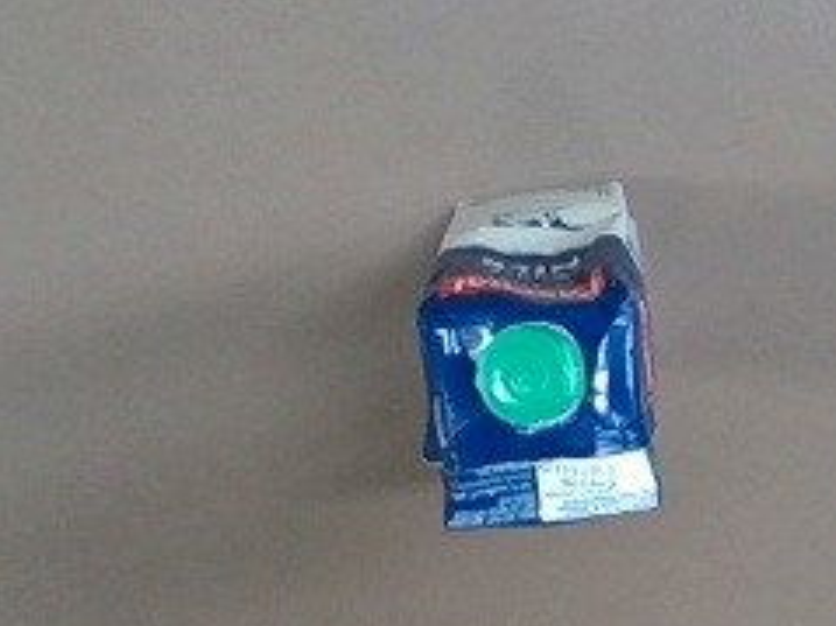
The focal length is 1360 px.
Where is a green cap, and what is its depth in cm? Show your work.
Location: (533, 382)
Edge pixels: (477, 375), (585, 375)
Size in the image = 585 − 477 = 108 px
Real size ≈ 3.3 cm
Depth = focal length × real size / size in the image = 1360 × 3.3 / 108 = 41.6 cm
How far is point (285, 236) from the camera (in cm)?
60.9
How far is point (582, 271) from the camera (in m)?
0.46
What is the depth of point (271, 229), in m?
0.61
